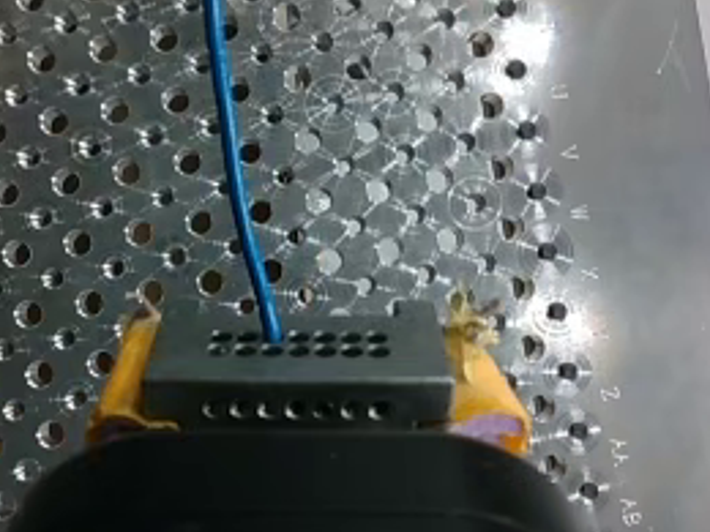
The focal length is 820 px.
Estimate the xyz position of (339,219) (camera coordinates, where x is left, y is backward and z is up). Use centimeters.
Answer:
(0.5, -27.2, 1.5)

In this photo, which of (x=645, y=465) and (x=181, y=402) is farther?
(x=645, y=465)

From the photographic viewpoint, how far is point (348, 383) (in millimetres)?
106

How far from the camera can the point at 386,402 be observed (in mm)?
108

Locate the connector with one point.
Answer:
(293, 358)

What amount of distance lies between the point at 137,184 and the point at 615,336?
0.546 feet

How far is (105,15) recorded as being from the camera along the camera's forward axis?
266 millimetres

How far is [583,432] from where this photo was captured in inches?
10.91

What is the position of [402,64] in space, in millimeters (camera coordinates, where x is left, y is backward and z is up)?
(-16, -275, 67)

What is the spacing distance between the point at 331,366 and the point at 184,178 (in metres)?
0.173

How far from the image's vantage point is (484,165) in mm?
277

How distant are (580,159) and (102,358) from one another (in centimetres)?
17.2

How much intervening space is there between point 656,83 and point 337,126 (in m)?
0.107

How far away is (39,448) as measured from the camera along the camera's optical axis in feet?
0.857

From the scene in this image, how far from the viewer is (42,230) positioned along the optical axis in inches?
10.34

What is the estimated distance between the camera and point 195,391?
0.106 metres

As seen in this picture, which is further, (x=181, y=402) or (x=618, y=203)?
(x=618, y=203)

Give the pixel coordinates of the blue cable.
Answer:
(233, 167)
